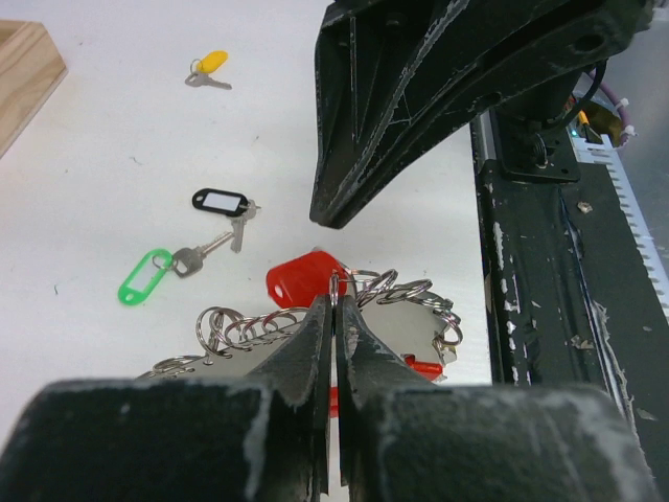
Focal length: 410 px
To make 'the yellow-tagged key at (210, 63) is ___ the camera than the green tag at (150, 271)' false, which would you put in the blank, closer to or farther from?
closer to
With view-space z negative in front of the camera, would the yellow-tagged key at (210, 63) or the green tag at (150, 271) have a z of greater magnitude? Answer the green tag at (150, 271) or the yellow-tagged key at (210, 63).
the yellow-tagged key
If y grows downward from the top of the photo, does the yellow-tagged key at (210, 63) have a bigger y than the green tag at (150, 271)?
no
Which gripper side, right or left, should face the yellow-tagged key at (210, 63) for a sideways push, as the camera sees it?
left
